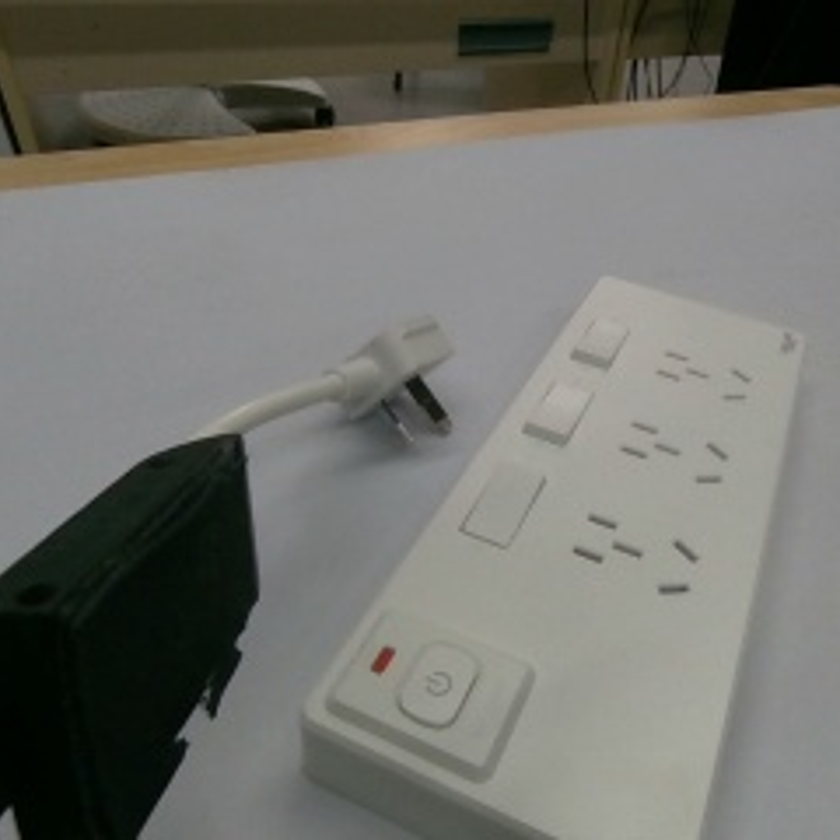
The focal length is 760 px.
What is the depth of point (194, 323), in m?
0.30
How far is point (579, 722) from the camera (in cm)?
16.3
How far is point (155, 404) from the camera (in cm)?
26.4
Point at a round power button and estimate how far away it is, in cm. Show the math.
Position in the image: (442, 684)
Opposite edges: (418, 723), (456, 647)
Size in pixels = √((456 − 418)² + (723 − 647)²) = 85 px
Actual size ≈ 1.8 cm
Distance from the camera = focal length × actual size ÷ size in pixels = 760 × 1.8 ÷ 85 = 16.1 cm
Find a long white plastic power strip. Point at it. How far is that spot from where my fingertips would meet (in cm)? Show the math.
Where the fingertips would meet: at (566, 470), depth ≈ 11.4 cm
Long white plastic power strip: at (582, 561), depth ≈ 19.7 cm
Forward = object depth − fingertip depth = 19.7 − 11.4 = 8.3 cm
Right of the fingertips ≈ 1.1 cm
Down from the fingertips ≈ 2.9 cm
Total distance = √(forward² + right² + down²) = √(8.3² + 1.1² + 2.9²) = 8.9 cm
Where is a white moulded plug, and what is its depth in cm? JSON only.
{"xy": [397, 383], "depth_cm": 24.0}
